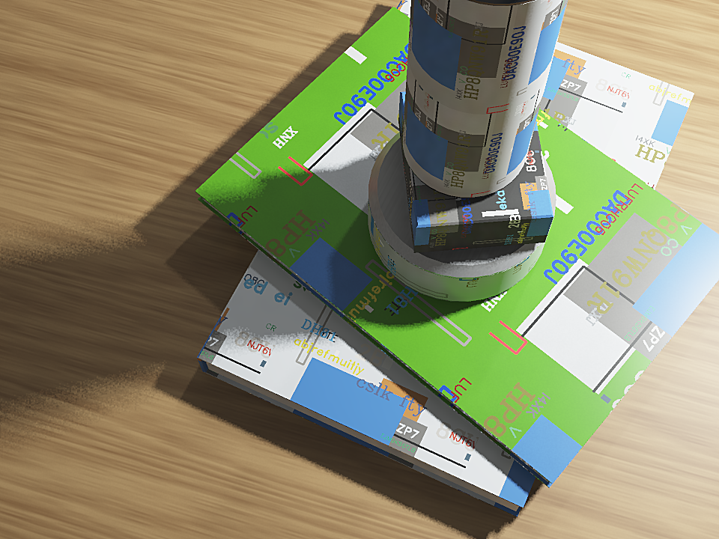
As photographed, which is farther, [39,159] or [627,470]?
[39,159]

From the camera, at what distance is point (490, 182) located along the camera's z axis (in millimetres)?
438

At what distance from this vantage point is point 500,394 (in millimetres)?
480

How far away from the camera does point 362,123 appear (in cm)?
53.9

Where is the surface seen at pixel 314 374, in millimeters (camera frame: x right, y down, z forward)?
(-21, 48, 493)

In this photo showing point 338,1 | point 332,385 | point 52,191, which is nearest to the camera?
point 332,385

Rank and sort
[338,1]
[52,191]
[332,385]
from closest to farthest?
1. [332,385]
2. [52,191]
3. [338,1]

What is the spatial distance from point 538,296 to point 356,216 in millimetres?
94

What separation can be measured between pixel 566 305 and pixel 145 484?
0.210 m

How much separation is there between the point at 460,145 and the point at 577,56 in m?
0.185

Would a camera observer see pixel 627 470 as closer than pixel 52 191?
Yes

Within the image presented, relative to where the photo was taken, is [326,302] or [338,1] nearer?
[326,302]

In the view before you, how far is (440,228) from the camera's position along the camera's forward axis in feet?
1.476

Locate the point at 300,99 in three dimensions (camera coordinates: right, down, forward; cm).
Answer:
(-3.0, -8.6, 54.5)

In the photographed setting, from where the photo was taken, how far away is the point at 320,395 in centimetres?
48.9

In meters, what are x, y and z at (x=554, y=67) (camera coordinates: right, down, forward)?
(0.102, -0.106, 0.564)

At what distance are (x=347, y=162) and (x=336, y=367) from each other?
0.104 m

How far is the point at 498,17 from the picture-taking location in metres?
0.339

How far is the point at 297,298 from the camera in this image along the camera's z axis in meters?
0.509

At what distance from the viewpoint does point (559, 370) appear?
0.484 m

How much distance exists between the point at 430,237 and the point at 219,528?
0.534 ft

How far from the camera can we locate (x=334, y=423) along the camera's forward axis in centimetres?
49.7

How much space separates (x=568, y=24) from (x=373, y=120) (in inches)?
5.51
